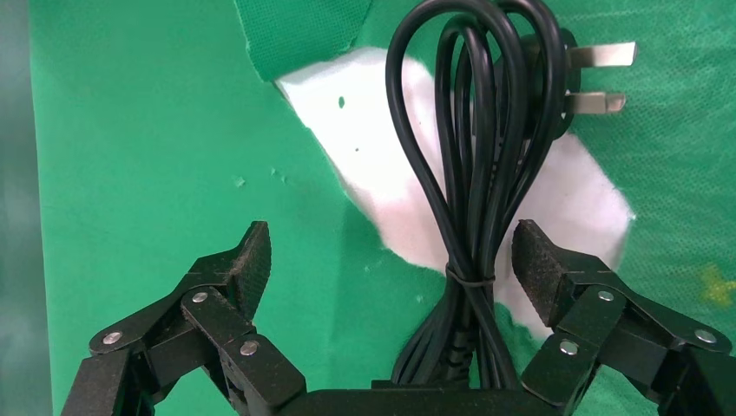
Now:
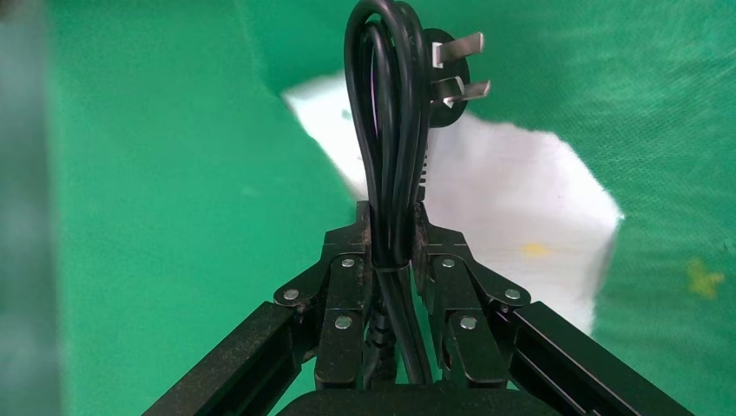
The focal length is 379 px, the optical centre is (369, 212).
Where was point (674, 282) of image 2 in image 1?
[688, 290]
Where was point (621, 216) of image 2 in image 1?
[633, 216]
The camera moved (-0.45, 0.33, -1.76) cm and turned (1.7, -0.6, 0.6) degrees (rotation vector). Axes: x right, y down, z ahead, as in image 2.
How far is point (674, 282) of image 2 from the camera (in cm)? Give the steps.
Same point in image 1: (688, 290)
Lens distortion: small
With the camera's turn undone = (688, 290) rotated by (-1.7, 0.6, -0.6) degrees = (698, 299)
Parallax in x = 698 - 674 = 24 px
Pixels from centre = 698 - 369 = 329 px
Depth = (focal length * move right - pixels from centre * move ahead) / parallax = (379 * (-0.45) - 329 * (-1.76)) / 24 = (-170.55 - (-579.04)) / 24 = 408.49 / 24 = 17.0 cm
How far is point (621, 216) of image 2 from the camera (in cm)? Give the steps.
Same point in image 1: (633, 216)
Lens distortion: small
With the camera's turn undone = (633, 216) rotated by (-1.7, 0.6, -0.6) degrees = (639, 225)
Parallax in x = 639 - 621 = 18 px
Pixels from centre = 639 - 369 = 270 px
Depth = (focal length * move right - pixels from centre * move ahead) / parallax = (379 * (-0.45) - 270 * (-1.76)) / 18 = (-170.55 - (-475.2)) / 18 = 304.65 / 18 = 16.9 cm
